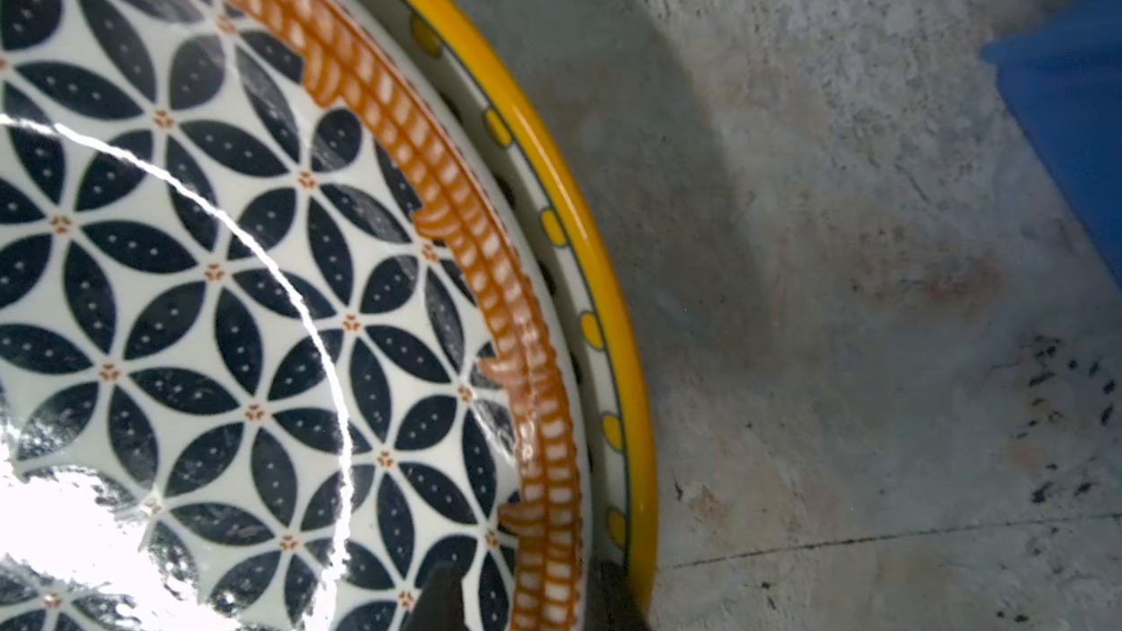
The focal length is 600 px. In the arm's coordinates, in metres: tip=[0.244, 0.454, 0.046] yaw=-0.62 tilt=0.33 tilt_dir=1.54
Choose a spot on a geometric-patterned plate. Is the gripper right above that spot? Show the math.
Geometric-patterned plate: pixel (104, 357)
Where the gripper would land: (519, 561)
Error right in the image ≈ -0.081 m
Error up in the image ≈ 0.027 m
Image right, in the arm's axes = (cos(yaw), sin(yaw)) = (cos(-0.62), sin(-0.62)) = (0.814, -0.581)
Image up, in the arm's axes = (-sin(yaw), cos(yaw)) = (0.581, 0.814)
Move = error right · image right + error up · image up = -0.081 · (0.814, -0.581) + 0.027 · (0.581, 0.814) = (-0.050, 0.069) m
New position = tip + move = (0.244, 0.454) + (-0.050, 0.069) = (0.194, 0.523) m
Distance to move = √((-0.050)² + 0.069²) = 0.085 m
Lined up (within 0.02 m)? 0.085 ≥ 0.02, so no
